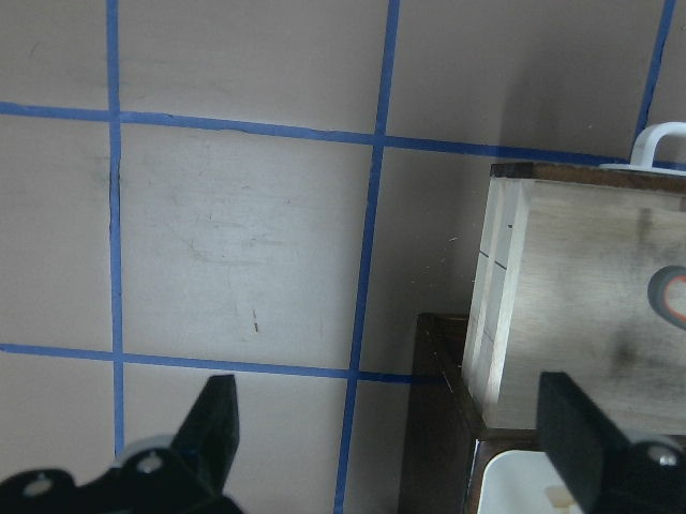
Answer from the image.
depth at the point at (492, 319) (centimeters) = 32.8
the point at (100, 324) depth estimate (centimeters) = 49.9
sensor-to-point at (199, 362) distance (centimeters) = 51.1
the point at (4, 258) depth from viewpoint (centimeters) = 48.1
